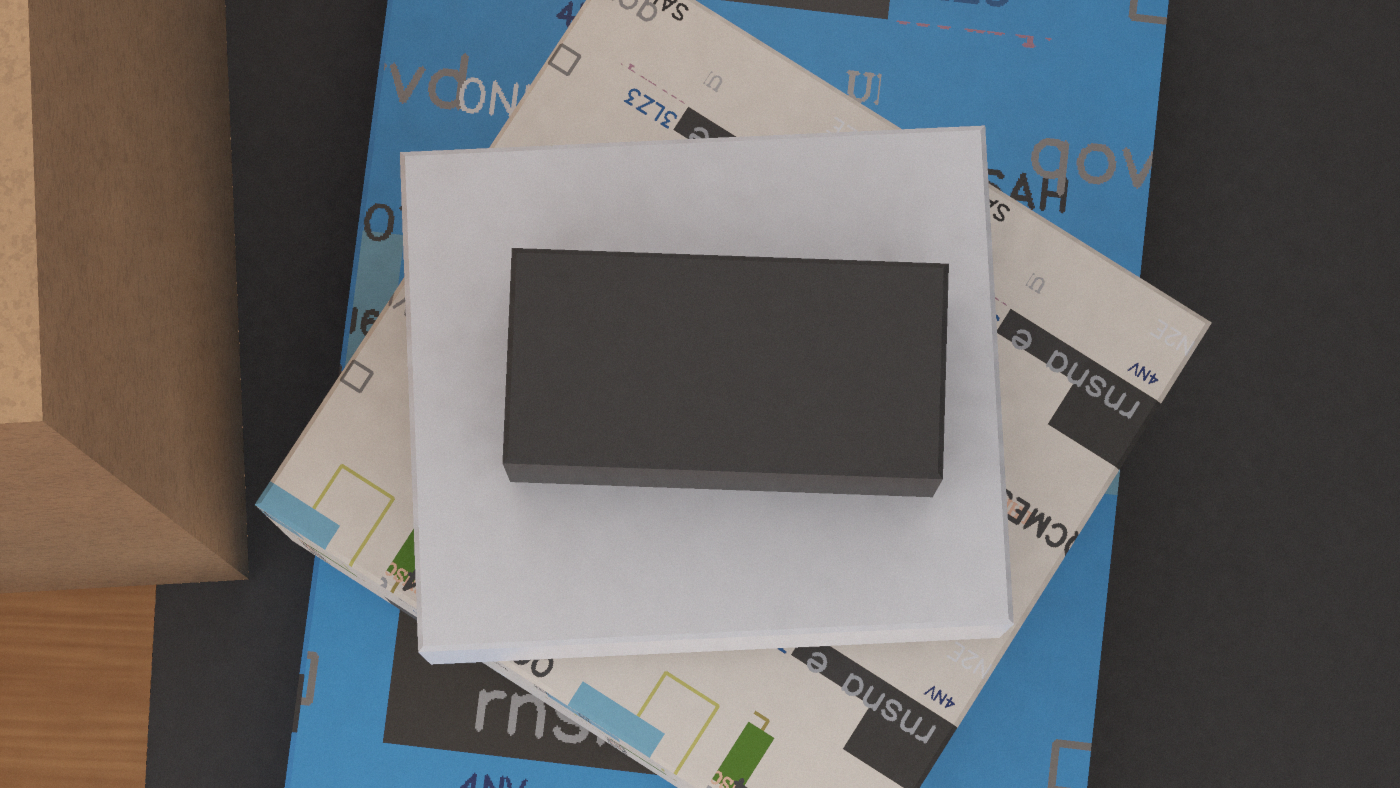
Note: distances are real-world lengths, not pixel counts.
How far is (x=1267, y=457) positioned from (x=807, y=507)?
142mm

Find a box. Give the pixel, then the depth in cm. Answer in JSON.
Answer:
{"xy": [726, 372], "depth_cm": 55.4}

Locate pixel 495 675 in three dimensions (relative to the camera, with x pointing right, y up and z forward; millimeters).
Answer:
(-35, -48, 662)

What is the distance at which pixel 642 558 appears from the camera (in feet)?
1.889

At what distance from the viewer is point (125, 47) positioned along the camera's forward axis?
563mm

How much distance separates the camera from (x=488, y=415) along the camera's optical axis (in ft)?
1.898

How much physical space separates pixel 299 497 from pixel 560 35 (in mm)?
112

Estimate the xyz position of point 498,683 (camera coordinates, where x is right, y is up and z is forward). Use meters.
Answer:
(-0.034, -0.049, 0.662)

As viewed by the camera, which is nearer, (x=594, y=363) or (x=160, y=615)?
(x=594, y=363)

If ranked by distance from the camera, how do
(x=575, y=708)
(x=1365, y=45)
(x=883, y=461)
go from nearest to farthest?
(x=883, y=461) → (x=575, y=708) → (x=1365, y=45)

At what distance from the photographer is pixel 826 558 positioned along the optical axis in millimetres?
576

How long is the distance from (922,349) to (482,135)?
14.4cm

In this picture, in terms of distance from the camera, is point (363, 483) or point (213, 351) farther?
point (213, 351)

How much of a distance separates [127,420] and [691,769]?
0.111 metres

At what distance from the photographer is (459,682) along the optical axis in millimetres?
662

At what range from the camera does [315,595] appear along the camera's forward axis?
664 millimetres

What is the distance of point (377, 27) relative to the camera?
0.700 metres

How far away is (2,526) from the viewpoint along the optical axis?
580 millimetres
